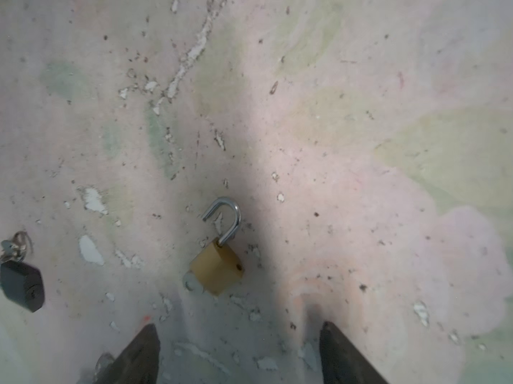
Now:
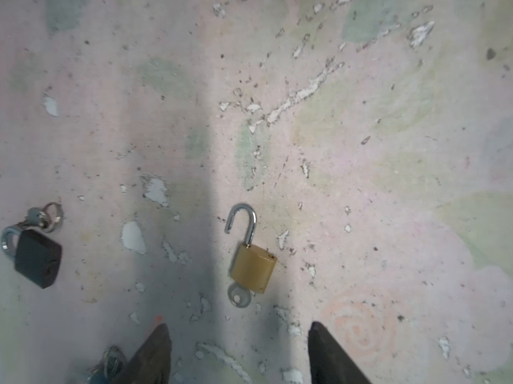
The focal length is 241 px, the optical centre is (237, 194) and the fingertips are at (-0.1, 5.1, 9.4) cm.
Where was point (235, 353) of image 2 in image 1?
[207, 347]
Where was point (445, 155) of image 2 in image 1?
[371, 79]
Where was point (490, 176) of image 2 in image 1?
[435, 89]
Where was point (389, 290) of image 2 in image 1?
[343, 259]
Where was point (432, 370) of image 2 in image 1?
[412, 341]
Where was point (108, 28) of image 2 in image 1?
[3, 45]
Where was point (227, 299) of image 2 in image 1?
[186, 295]
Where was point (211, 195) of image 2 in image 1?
[140, 193]
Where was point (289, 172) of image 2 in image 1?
[205, 149]
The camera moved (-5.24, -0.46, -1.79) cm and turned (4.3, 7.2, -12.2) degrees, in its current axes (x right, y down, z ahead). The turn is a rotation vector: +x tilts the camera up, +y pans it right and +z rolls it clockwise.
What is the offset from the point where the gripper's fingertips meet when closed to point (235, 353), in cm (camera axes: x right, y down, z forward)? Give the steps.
Same point in image 1: (207, 347)
Lens distortion: small
With the camera's turn undone = (207, 347) rotated by (-4.3, -7.2, 12.2) degrees = (136, 365)
Shift in x = 136 − 235 = -99 px
Pixels from centre = 136 − 237 = -101 px
Depth = (focal length × move right − pixels from centre × move ahead) / shift = (241 × (-5.24) − (-101) × (-1.79)) / (-99) = (-1262.84 − 180.79) / (-99) = -1443.63 / (-99) = 14.6 cm
Right of the camera ≈ -0.1 cm
Down from the camera ≈ 9.0 cm
Offset = (right, down, depth) − fingertips = (-0.1, 9.0, 14.6) − (-0.1, 5.1, 9.4) = (0.0, 3.9, 5.2) cm
Between the fingers? no
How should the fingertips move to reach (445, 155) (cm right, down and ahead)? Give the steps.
Same point in image 1: (371, 79)
Lens distortion: small
With the camera's turn undone = (371, 79) rotated by (-4.3, -7.2, 12.2) degrees = (348, 131)
Shift in x = 348 − 445 = -97 px
Pixels from centre = 348 − 237 = 111 px
Depth = (focal length × move right − pixels from centre × move ahead) / shift = (241 × (-5.24) − 111 × (-1.79)) / (-97) = (-1262.84 − (-198.69)) / (-97) = -1064.15 / (-97) = 11.0 cm
Right of the camera = (x − centre x) × depth / focal length = (445 − 237) × 11.0 / 241 = 9.5 cm
Down from the camera = (y − centre y) × depth / focal length = (155 − 194) × 11.0 / 241 = -1.8 cm
Offset = (right, down, depth) − fingertips = (9.5, -1.8, 11.0) − (-0.1, 5.1, 9.4) = (9.6, -6.9, 1.6) cm
Between the fingers? no
